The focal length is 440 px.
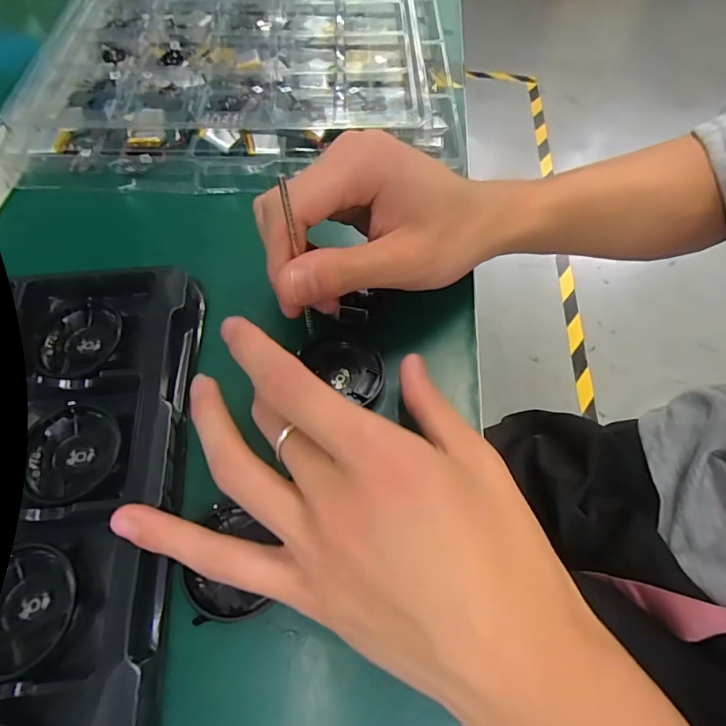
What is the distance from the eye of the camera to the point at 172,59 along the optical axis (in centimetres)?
33.4

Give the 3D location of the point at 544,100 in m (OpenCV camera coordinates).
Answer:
(0.704, -1.016, 1.712)

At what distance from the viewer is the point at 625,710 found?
0.443 feet

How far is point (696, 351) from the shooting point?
1.168 m

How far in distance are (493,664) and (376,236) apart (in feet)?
0.553

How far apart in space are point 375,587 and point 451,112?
326 mm

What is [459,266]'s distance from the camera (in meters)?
0.215

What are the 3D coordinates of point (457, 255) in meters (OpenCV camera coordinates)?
(0.045, -0.051, 0.210)

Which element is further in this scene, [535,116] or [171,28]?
[535,116]

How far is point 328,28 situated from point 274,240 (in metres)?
0.299

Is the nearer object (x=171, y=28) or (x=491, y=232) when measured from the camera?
(x=491, y=232)

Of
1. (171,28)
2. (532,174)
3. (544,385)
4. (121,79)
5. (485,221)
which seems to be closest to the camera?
(485,221)

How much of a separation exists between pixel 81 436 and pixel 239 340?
0.098 meters

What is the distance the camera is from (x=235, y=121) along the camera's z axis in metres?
0.312

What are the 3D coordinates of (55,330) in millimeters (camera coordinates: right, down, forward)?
(-160, -17, 229)

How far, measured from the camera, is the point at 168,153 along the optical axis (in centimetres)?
30.3

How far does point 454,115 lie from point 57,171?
0.280 meters

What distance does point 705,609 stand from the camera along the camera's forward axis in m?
0.282

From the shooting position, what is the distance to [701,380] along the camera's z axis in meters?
1.139

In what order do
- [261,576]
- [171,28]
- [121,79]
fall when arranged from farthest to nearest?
[171,28]
[121,79]
[261,576]

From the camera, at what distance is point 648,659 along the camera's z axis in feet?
0.987

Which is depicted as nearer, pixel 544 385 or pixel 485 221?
pixel 485 221

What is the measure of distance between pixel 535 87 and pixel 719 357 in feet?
4.125
